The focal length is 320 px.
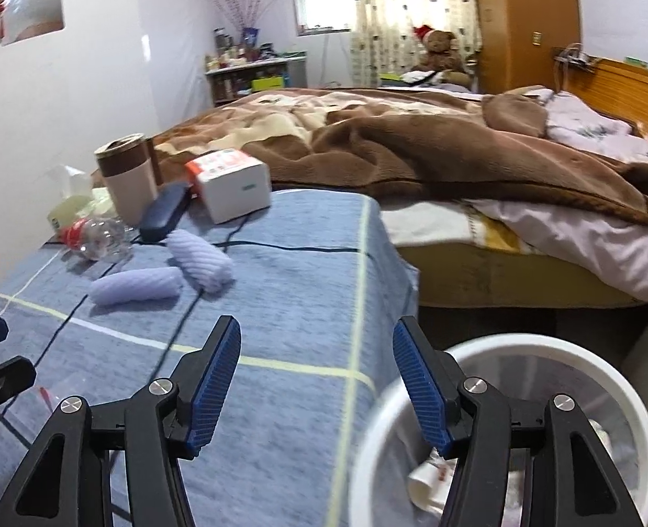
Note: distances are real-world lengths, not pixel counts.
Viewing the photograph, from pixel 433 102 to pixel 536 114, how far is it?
0.658m

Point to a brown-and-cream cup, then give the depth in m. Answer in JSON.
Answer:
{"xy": [127, 182], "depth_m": 0.403}

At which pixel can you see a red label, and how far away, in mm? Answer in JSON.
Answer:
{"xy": [72, 233], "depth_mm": 347}

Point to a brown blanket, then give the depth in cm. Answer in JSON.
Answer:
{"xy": [452, 147], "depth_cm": 57.4}

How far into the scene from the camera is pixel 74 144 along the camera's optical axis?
1141 mm

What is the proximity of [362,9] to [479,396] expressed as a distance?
2.722m

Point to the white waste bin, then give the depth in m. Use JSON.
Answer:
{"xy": [548, 372], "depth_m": 0.220}

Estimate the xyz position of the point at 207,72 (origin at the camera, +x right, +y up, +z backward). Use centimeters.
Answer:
(-89.8, 147.0, -206.8)

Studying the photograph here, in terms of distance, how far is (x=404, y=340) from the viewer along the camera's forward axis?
10.6cm

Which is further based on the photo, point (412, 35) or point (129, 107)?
point (412, 35)

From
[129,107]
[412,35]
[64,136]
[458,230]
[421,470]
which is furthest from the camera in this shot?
[412,35]

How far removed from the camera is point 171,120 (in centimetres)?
185.1

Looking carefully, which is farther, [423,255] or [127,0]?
[127,0]

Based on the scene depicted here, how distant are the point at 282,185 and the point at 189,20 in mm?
2172

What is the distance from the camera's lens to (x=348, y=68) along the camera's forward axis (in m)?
2.294

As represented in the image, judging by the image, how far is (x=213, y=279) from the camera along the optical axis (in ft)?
0.990

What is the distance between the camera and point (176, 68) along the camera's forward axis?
1.768 m

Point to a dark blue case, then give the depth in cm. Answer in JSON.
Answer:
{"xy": [164, 213], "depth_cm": 42.3}

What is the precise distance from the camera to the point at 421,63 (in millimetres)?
2068

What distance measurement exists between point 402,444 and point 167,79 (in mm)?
2301

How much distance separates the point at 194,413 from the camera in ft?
0.228

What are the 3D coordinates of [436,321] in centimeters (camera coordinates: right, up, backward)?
(24.5, -12.9, -67.0)
